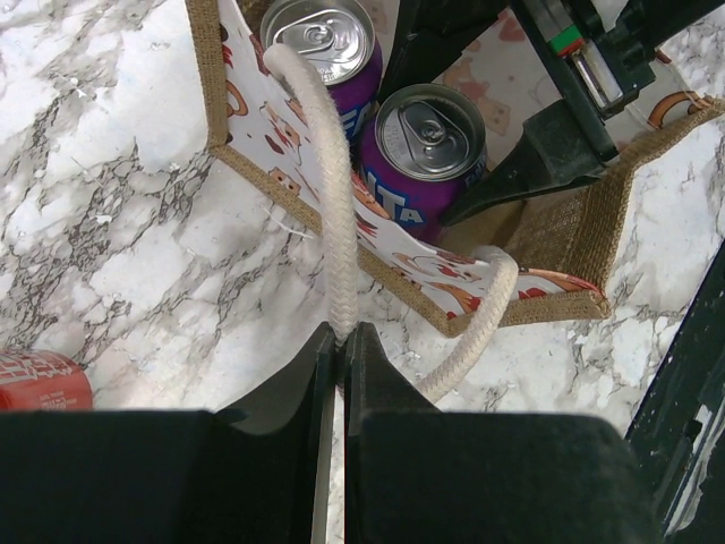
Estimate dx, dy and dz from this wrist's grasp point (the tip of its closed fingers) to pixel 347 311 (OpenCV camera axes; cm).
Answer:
(0.2, -0.9, -2.2)

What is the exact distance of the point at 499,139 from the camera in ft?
1.04

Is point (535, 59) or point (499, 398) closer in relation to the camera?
point (535, 59)

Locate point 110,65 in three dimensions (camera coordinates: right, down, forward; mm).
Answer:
(-173, -143, 296)

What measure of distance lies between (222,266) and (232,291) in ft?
0.06

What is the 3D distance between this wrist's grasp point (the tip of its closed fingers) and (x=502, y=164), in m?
0.09

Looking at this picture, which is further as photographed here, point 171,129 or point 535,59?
point 171,129

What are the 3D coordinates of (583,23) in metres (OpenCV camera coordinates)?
(0.062, -0.072, 0.125)

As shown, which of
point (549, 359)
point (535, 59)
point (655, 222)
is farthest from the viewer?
point (655, 222)

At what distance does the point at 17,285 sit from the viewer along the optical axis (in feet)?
0.87

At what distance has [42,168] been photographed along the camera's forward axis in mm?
277

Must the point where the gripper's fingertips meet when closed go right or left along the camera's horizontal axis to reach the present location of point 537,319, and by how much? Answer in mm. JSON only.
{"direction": "right", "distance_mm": 90}

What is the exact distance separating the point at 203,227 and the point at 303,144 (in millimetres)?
124

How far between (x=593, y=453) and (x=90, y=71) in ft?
1.19

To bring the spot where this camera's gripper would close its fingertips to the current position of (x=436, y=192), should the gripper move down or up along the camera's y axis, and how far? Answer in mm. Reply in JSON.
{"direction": "up", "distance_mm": 60}

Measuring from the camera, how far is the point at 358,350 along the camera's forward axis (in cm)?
11.5

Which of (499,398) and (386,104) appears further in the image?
(499,398)

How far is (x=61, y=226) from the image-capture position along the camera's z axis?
0.901 ft

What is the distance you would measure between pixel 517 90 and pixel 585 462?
293 millimetres

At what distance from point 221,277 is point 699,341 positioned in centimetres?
39.8

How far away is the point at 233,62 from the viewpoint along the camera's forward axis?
0.21 metres

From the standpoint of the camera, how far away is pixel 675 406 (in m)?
0.37

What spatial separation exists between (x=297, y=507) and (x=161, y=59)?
0.33 meters

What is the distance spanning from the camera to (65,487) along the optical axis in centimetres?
3.1

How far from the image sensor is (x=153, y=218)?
28.9 cm

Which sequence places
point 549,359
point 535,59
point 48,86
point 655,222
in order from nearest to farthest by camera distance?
point 535,59 → point 48,86 → point 549,359 → point 655,222

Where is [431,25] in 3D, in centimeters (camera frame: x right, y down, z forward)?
(2.7, -10.7, 18.7)
